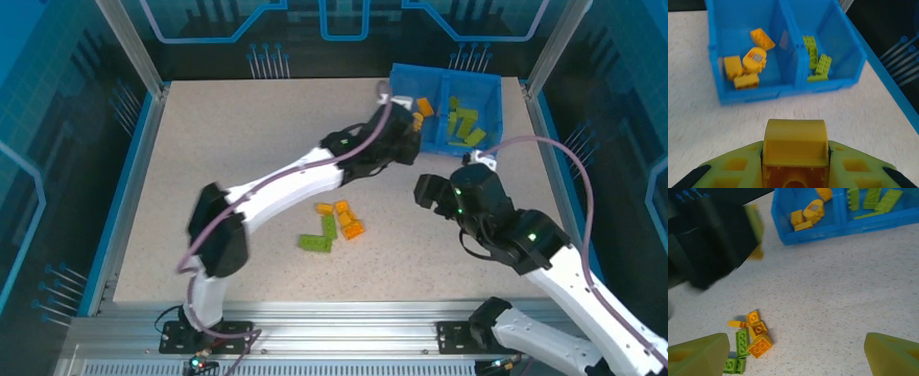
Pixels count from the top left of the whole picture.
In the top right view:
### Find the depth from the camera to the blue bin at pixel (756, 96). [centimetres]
around 28.9cm

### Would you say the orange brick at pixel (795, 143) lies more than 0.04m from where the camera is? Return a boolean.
true

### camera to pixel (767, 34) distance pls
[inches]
around 16.6in

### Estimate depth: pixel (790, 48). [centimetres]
around 30.8cm

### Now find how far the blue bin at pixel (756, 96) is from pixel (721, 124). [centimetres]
around 8.9cm

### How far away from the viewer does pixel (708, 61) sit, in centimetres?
around 34.4cm

